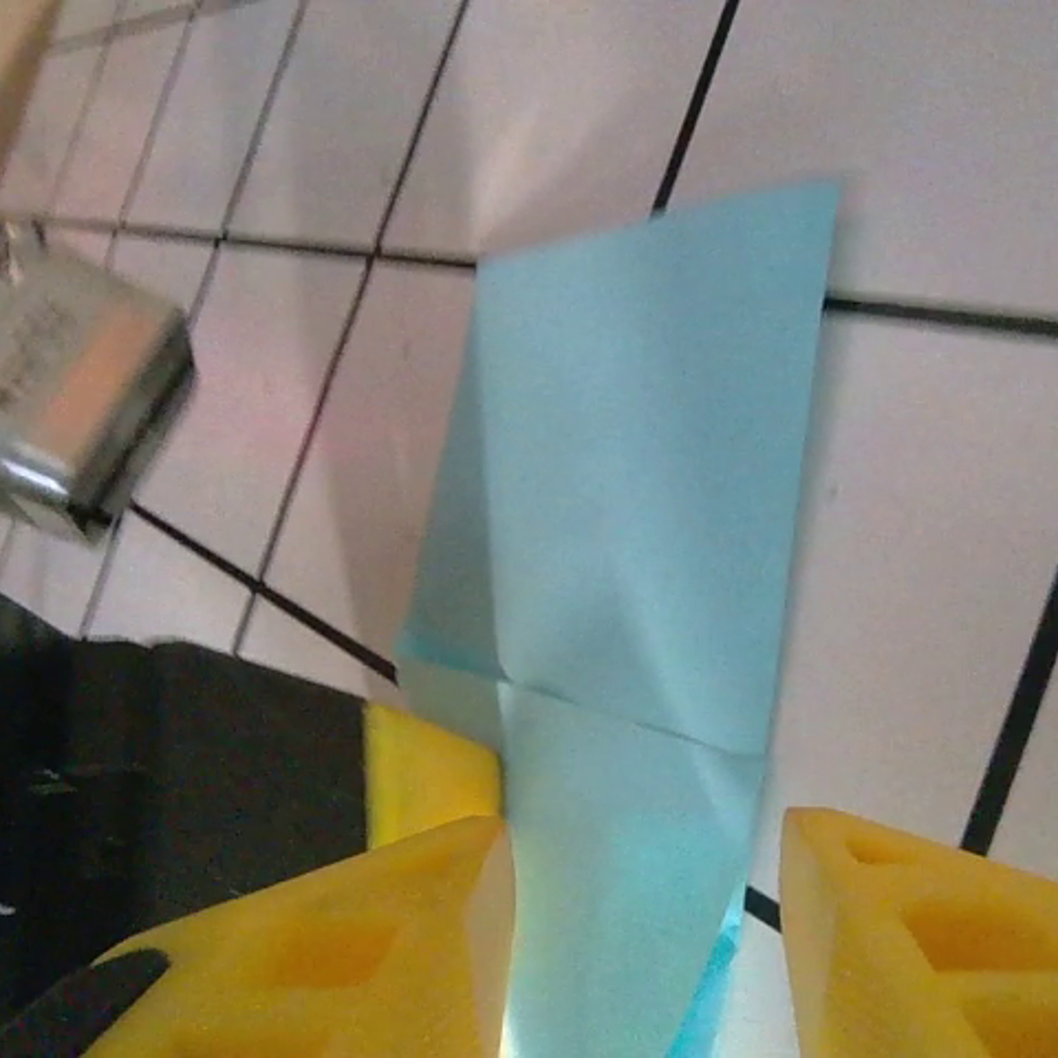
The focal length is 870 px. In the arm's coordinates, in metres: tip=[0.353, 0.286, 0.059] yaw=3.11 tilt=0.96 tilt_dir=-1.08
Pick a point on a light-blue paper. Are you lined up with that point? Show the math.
Light-blue paper: pixel (596, 622)
Spot straight below the gripper: (842, 848)
Offset right in the picture ≈ -0.046 m
Offset up in the picture ≈ 0.043 m
Picture right, in the arm's axes = (cos(yaw), sin(yaw)) = (cos(3.11), sin(3.11)) = (-1.000, 0.032)
Picture up, in the arm's axes = (-sin(yaw), cos(yaw)) = (-0.032, -1.000)
Move = offset right × picture right + offset up × picture up = -0.046 × (-1.000, 0.032) + 0.043 × (-0.032, -1.000) = (0.045, -0.044) m
Goal = tip + move = (0.353, 0.286) + (0.045, -0.044) = (0.398, 0.242) m
Length of the move = √(0.045² + (-0.044)²) = 0.063 m
Lined up (within 0.02 m)? 0.063 ≥ 0.02, so no
